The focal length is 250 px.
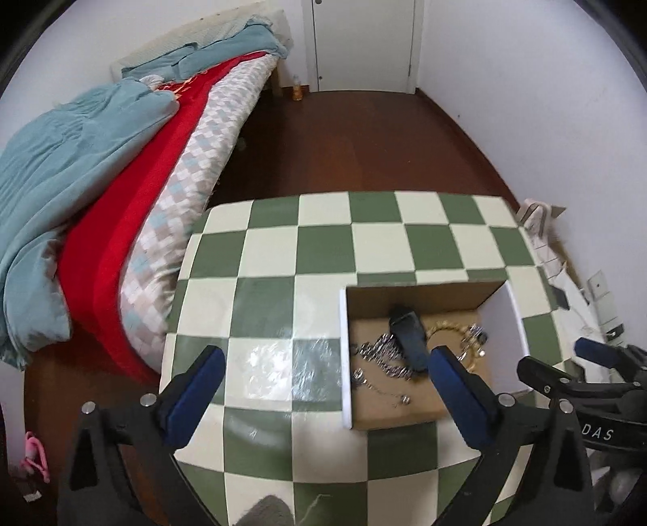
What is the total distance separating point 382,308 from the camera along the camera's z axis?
25.3 centimetres

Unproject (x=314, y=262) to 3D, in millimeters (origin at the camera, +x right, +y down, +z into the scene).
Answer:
(-14, -15, 316)

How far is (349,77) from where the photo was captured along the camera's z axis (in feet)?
5.306

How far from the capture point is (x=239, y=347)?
263 millimetres

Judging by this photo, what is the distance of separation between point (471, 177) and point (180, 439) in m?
1.454

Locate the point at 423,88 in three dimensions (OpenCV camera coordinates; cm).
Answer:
(84.2, -160.5, 156.3)

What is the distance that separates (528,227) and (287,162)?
3.626 feet

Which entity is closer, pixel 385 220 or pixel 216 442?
pixel 216 442

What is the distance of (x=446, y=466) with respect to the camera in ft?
0.599

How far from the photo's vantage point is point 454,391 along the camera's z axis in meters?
0.083

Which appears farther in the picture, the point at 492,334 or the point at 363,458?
the point at 492,334

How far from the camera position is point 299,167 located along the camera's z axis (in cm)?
113.6

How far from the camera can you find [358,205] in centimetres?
36.4

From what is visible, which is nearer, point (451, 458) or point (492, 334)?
point (451, 458)

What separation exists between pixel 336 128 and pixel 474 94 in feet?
2.963

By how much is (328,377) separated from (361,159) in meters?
1.159

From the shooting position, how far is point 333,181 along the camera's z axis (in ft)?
3.512

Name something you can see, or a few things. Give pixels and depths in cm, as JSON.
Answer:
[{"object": "checkered table", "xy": [282, 250], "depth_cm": 32.8}, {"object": "open cardboard box", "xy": [420, 289], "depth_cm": 22.1}]
